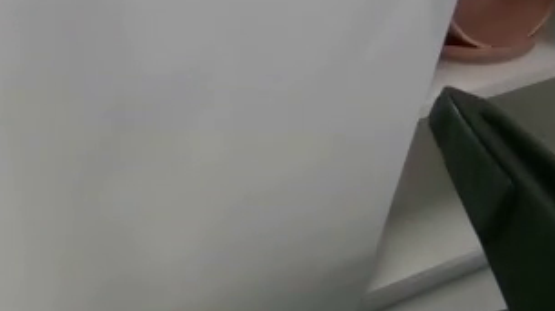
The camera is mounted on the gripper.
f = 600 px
depth at the spot at pixel (412, 162) = 88.8 cm
nearer the camera, the spot at pixel (424, 86) or the spot at pixel (182, 157) = the spot at pixel (182, 157)
closer: the spot at pixel (328, 126) or the spot at pixel (130, 160) = the spot at pixel (130, 160)
